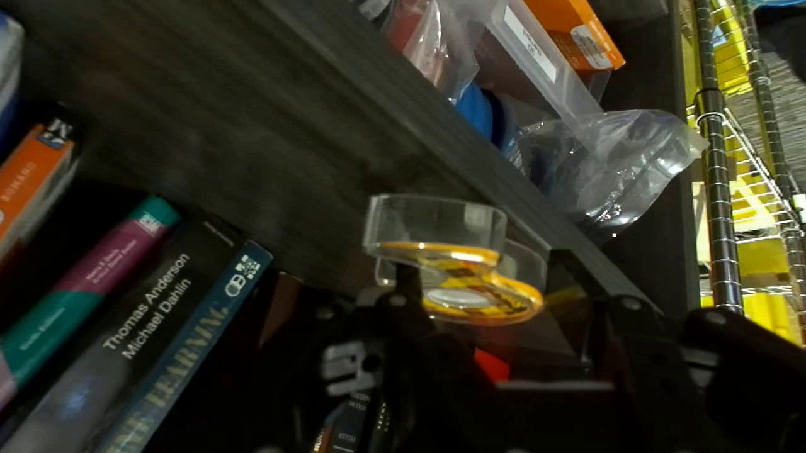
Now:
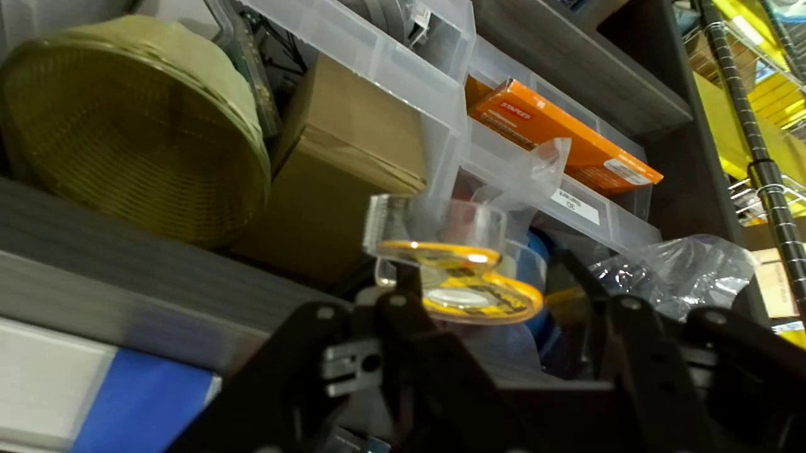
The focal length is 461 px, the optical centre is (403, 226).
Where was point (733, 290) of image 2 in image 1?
[671, 171]
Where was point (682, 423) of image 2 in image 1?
on the gripper
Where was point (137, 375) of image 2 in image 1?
out of view
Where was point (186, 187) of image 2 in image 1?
out of view
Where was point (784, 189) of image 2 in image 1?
[724, 120]
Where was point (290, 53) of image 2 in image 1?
out of view
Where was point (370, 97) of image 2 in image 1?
out of view
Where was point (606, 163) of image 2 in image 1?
[573, 31]
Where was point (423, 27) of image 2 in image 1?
out of view
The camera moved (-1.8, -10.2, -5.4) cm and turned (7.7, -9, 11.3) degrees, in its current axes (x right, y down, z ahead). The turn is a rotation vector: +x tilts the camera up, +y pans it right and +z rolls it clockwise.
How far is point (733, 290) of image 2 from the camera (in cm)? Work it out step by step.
Match in image 1: (671, 171)
Lens distortion: small
Corrected for the turn = (671, 171) rotated by (-7.7, 9, -11.3) degrees = (761, 167)
Disparity in y = 167 - 290 = -123 px
Pixels from centre = 167 - 226 = -59 px
Depth = (focal length * move down - pixels from centre * move ahead) / disparity = (461 * (-10.2) - (-59) * (-5.4)) / (-123) = (-4702.2 - 318.6) / (-123) = -5020.8 / (-123) = 40.8 cm
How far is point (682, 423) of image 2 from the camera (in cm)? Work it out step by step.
Match in image 1: it moves with the camera, so can't triangulate
Estimated depth ≈ 7.4 cm
